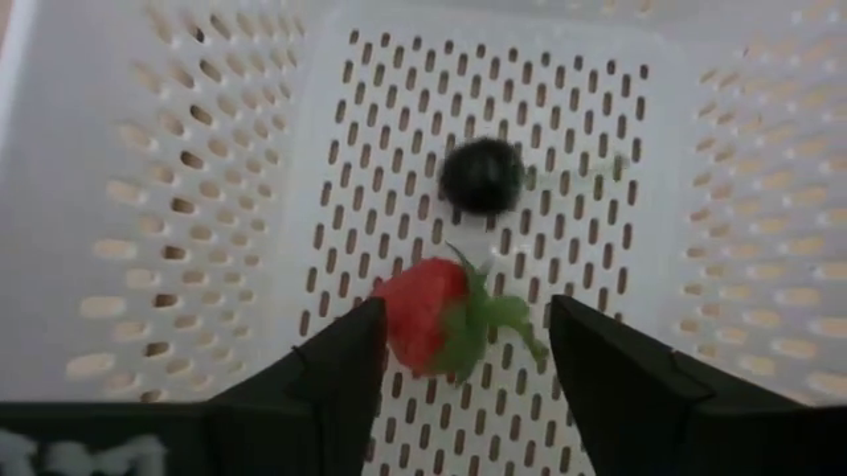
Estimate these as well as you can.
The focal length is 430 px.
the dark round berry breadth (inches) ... 1.1
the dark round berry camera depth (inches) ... 5.5
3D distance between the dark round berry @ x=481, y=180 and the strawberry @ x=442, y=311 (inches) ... 1.8
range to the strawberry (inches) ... 5.2
